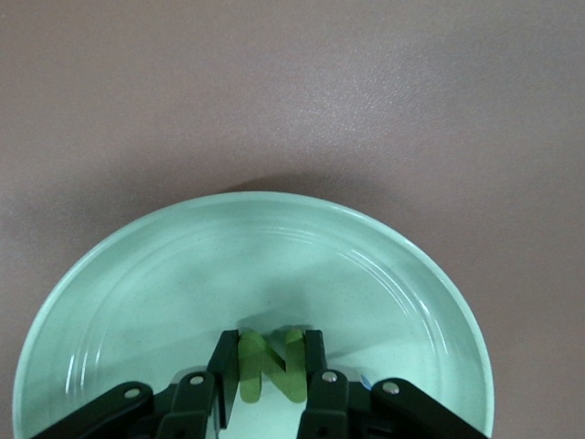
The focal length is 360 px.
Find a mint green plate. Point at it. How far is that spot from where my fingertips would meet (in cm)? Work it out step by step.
Where the fingertips would meet: at (271, 349), depth ≈ 16.4 cm
Mint green plate: at (267, 262), depth ≈ 15.7 cm
Ahead = object depth - fingertip depth = 15.7 - 16.4 = -0.7 cm
Right of the fingertips ≈ -0.1 cm
Down from the fingertips ≈ -4.1 cm
Distance = √(ahead² + right² + down²) = √((-0.7)² + (-0.1)² + (-4.1)²) = 4.2 cm
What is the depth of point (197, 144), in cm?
15.2
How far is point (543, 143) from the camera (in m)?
0.16
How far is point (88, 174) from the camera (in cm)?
15.2
